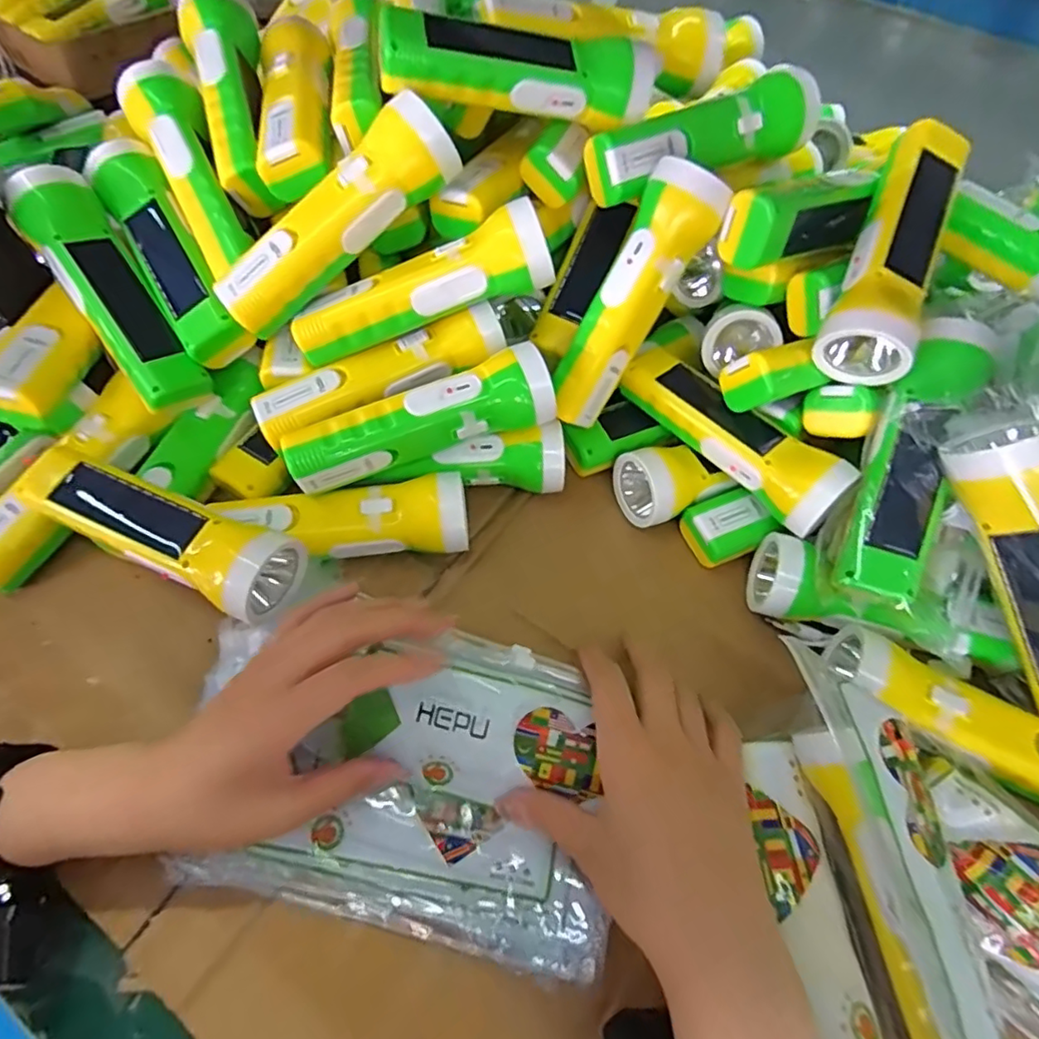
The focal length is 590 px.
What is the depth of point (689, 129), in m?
0.373
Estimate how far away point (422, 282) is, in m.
0.351
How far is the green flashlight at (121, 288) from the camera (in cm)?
38.3
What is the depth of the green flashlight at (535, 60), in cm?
36.5
